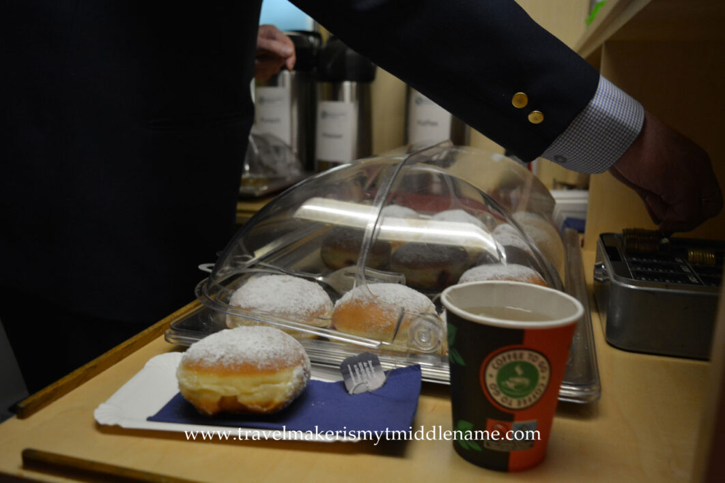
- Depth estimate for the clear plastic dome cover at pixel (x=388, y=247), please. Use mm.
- 600 mm.
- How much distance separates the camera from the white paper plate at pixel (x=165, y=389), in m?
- 0.474 m.
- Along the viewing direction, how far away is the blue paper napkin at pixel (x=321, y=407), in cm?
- 45.4 cm.
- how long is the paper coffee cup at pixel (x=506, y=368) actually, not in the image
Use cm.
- 9.8 cm.
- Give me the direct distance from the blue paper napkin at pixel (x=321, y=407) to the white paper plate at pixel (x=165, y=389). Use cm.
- 10.2 cm.
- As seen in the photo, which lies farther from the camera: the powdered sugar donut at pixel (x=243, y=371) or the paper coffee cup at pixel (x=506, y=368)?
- The powdered sugar donut.
